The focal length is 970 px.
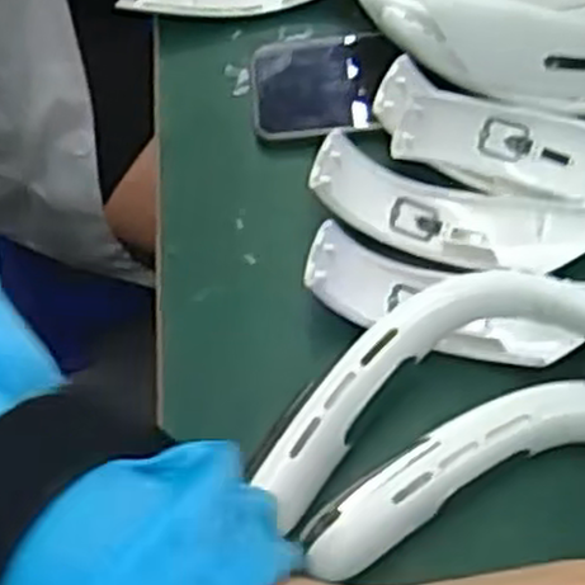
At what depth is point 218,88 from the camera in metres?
0.65

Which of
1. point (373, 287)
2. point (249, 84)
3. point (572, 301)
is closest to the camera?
point (572, 301)

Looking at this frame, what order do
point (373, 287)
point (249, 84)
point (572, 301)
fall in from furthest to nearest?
1. point (249, 84)
2. point (373, 287)
3. point (572, 301)

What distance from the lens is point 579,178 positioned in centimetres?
56.8

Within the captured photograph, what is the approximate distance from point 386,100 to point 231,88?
0.12 meters

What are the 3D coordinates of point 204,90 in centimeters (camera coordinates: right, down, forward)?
(-5.8, -13.5, 64.4)

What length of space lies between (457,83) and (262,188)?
14.1cm

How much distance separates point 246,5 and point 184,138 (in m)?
0.11

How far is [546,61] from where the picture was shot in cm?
53.5

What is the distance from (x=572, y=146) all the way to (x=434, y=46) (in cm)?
10.2

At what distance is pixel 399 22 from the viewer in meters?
0.56

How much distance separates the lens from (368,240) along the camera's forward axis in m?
0.56

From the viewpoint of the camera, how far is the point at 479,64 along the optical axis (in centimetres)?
55.4

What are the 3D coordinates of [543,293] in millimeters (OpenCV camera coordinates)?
(124, 1, 473)

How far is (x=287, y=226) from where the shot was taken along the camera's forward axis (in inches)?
23.86

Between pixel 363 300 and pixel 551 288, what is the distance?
4.20 inches

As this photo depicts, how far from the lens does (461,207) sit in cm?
57.9

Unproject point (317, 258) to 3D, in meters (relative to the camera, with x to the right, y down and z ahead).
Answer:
(0.014, -0.019, 0.522)

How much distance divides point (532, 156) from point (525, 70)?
0.06 meters

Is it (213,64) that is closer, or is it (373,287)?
(373,287)

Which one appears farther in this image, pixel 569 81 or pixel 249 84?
pixel 249 84

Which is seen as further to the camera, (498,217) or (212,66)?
(212,66)

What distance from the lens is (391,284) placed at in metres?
0.55
